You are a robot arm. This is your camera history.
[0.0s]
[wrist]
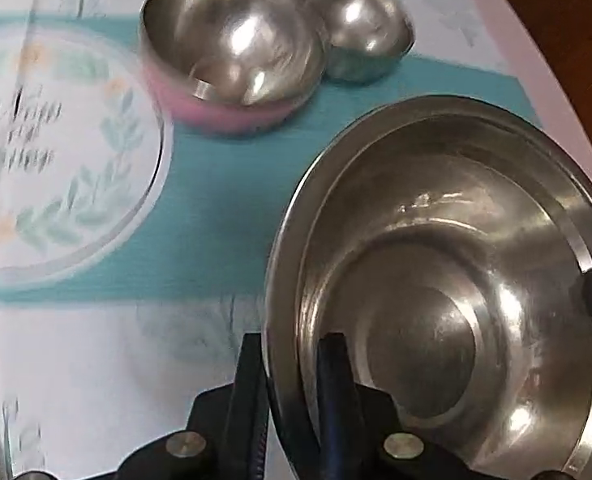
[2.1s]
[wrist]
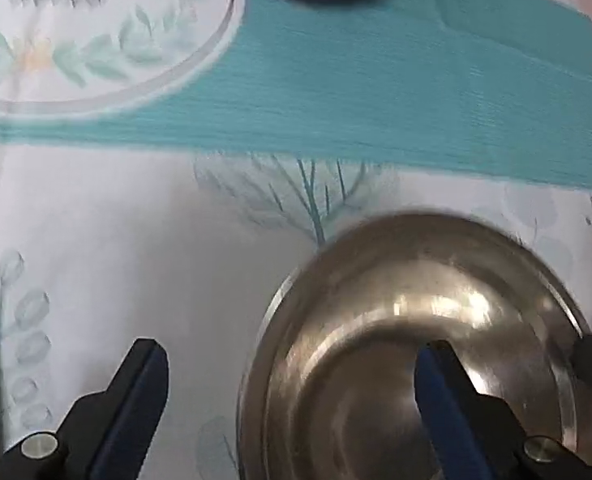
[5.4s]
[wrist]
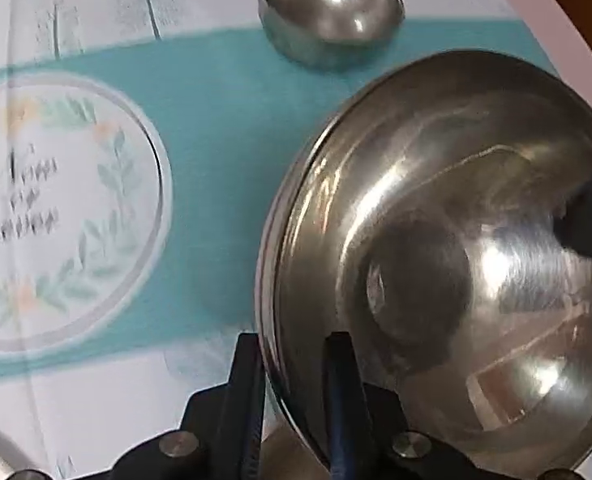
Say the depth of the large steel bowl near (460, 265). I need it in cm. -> 15.3 cm
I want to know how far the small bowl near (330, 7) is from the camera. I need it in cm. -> 36.1 cm
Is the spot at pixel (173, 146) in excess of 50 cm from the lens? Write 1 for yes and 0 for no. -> 0
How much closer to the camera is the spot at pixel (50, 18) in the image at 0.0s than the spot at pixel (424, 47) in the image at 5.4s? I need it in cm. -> 8.9 cm
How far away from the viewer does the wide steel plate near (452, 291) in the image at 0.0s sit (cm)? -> 17.7 cm
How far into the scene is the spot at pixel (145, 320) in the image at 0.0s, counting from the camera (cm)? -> 25.8 cm
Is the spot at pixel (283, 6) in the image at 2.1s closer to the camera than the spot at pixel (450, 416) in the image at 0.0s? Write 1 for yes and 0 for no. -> 0
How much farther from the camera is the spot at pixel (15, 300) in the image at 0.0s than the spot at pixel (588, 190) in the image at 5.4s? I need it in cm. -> 9.7 cm
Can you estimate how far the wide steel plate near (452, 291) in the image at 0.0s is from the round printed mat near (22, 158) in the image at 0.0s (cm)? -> 25.1 cm
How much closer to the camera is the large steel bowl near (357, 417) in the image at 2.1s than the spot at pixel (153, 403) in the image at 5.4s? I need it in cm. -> 8.7 cm
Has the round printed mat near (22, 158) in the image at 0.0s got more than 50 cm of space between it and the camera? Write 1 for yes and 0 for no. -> 0
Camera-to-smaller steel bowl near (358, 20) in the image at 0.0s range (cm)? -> 38.5 cm
